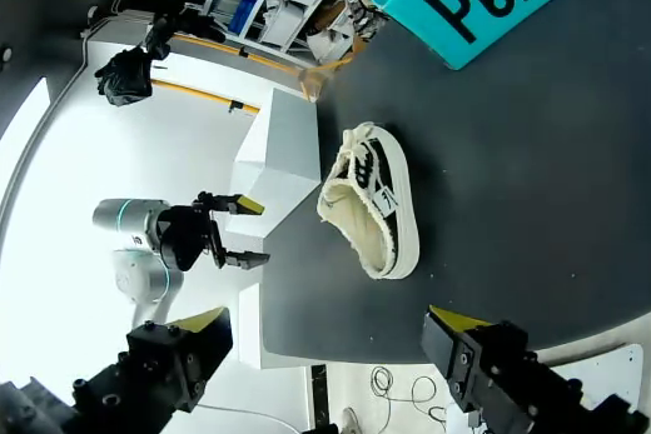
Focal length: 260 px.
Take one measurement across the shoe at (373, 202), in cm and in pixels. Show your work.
Real size ≈ 13.4 cm
Edges: (317, 211), (411, 196)
Size in pixels = √((411 − 317)² + (211 − 196)²) = 95 px
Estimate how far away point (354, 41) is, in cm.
189.0
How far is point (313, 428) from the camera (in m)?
1.456
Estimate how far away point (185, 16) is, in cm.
133.4
